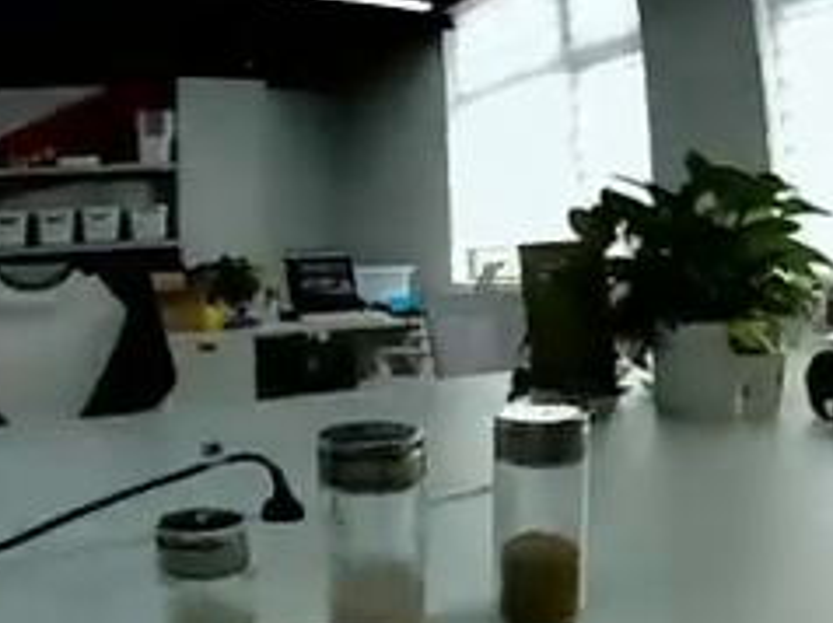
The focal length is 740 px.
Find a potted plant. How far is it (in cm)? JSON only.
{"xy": [705, 260], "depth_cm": 90.4}
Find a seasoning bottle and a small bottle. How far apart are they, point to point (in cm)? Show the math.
Seasoning bottle: pixel (540, 481), depth ≈ 37.6 cm
Small bottle: pixel (201, 540), depth ≈ 31.8 cm
Difference in the image plane ≈ 16.7 cm
Depth difference = 37.6 − 31.8 = 5.8 cm
Total distance = √(difference in the image plane² + depth difference²) = √(16.7² + 5.8²) = 17.7 cm
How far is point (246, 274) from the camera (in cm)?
328.0
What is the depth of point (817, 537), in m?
0.467
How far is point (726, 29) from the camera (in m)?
2.411
